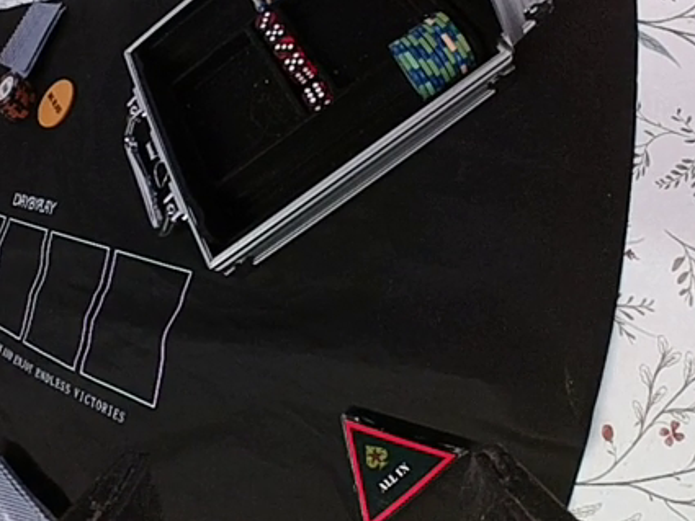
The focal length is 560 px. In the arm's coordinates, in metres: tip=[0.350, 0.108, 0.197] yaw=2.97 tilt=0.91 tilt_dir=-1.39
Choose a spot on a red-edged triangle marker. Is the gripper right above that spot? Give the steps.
Red-edged triangle marker: at (393, 466)
Spot straight below the gripper: (467, 429)
Offset right in the image ≈ -0.037 m
Offset up in the image ≈ -0.017 m
Image right, in the arm's axes = (cos(yaw), sin(yaw)) = (cos(2.97), sin(2.97)) = (-0.985, 0.171)
Image up, in the arm's axes = (-sin(yaw), cos(yaw)) = (-0.171, -0.985)
Move = offset right * image right + offset up * image up = -0.037 * (-0.985, 0.171) + (-0.017) * (-0.171, -0.985) = (0.039, 0.010) m
Goal = tip + move = (0.350, 0.108) + (0.039, 0.010) = (0.389, 0.118) m
Length of the move = sqrt(0.039^2 + 0.010^2) = 0.040 m
Lined up (within 0.02 m)? 0.040 >= 0.02, so no
